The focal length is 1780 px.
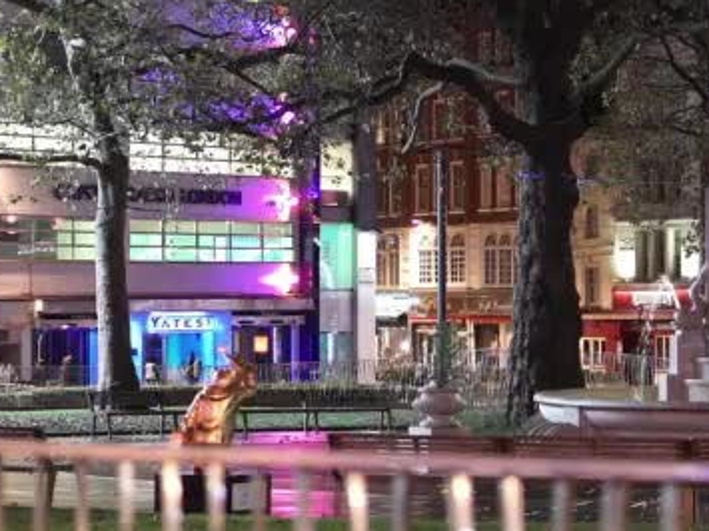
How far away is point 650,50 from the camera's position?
183ft

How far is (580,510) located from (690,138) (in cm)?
3511

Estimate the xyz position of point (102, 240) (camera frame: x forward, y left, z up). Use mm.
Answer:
(38823, 5483, 544)

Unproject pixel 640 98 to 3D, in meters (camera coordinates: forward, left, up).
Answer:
(49.92, -8.04, 4.70)

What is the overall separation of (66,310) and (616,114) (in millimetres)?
19835

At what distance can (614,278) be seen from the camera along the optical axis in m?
78.1

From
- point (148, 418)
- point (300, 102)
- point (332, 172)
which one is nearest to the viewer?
point (300, 102)

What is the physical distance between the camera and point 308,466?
5.54 meters

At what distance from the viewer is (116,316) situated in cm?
3894

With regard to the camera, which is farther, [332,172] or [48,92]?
[332,172]

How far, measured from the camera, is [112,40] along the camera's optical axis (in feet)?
104

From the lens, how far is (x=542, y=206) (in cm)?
2693

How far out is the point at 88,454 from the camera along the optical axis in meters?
6.19

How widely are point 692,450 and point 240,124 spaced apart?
11.6 meters

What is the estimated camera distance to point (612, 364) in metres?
52.7

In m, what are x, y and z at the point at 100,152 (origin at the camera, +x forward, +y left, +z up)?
(38.11, 5.42, 2.41)

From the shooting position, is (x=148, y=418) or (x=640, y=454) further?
(x=148, y=418)

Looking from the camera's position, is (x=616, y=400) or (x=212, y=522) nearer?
(x=212, y=522)

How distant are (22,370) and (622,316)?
1326 inches

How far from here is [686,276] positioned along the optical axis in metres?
74.0

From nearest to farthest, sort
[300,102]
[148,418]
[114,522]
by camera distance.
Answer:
[114,522], [300,102], [148,418]

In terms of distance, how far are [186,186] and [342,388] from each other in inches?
864

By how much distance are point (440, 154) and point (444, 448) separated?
20.0 metres
